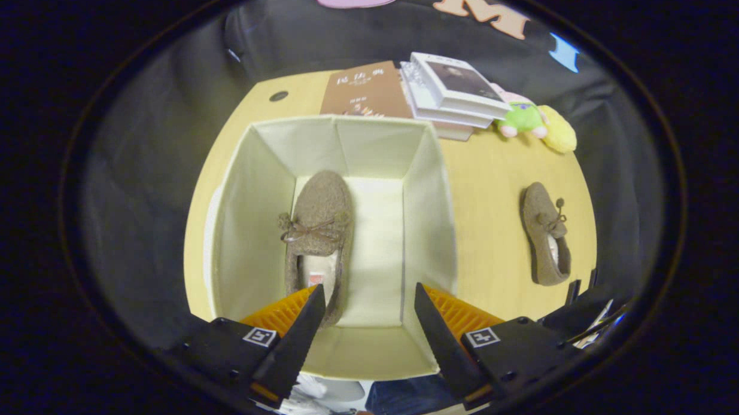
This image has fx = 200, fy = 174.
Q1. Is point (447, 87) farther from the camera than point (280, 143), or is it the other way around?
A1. Point (447, 87)

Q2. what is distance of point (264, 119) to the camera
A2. Approx. 41.4 cm

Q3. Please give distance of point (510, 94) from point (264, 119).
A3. Approx. 64.8 cm

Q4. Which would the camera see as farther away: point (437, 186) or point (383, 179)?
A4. Point (383, 179)

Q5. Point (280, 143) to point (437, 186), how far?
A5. Approx. 20.2 cm

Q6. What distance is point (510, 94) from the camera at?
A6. Approx. 32.4 cm

